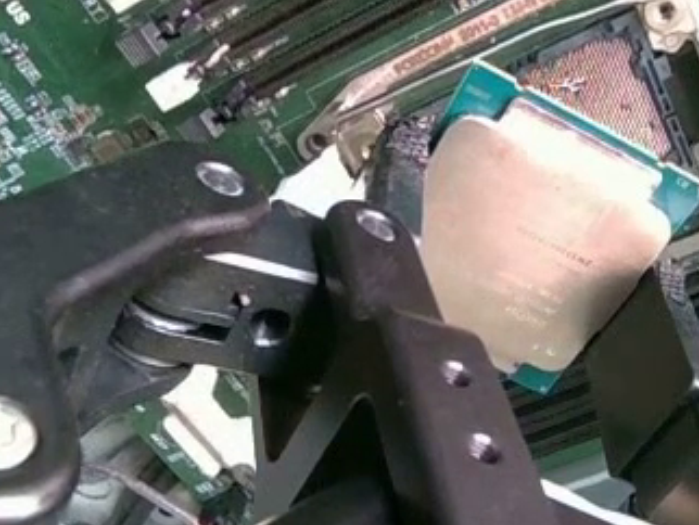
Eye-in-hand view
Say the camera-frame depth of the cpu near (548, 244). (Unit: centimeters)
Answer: 14.4 cm
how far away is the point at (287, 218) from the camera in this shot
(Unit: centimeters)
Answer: 11.7 cm
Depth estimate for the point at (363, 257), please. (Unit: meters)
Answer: 0.105 m
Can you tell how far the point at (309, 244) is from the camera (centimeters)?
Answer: 11.4 cm
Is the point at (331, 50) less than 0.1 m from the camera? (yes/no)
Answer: no
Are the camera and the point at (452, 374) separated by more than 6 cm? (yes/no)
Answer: yes
